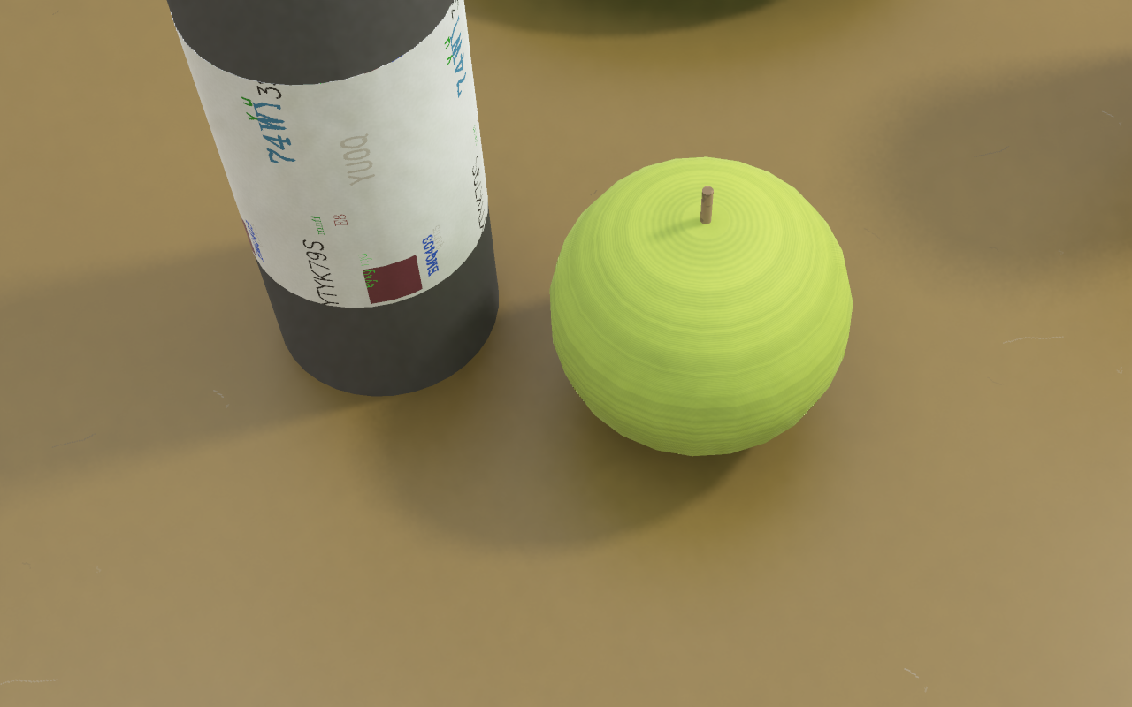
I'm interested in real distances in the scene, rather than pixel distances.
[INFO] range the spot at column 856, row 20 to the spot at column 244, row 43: 23.4 cm.
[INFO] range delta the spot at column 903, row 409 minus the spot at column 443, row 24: 7.8 cm.
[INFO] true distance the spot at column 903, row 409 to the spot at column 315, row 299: 15.1 cm.
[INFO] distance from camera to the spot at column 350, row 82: 28.8 cm.
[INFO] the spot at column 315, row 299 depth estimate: 34.9 cm.
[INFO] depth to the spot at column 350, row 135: 30.0 cm.
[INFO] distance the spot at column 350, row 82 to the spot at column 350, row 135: 1.5 cm.
